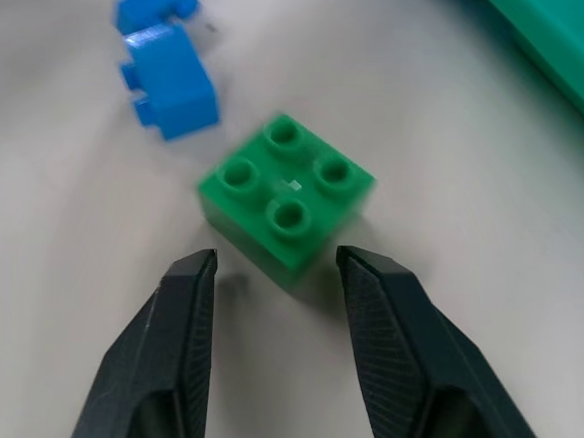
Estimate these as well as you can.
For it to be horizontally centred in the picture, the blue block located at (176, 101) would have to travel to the right.
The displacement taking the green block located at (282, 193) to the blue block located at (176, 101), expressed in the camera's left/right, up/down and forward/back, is 0.03 m left, 0.03 m up and 0.02 m forward.
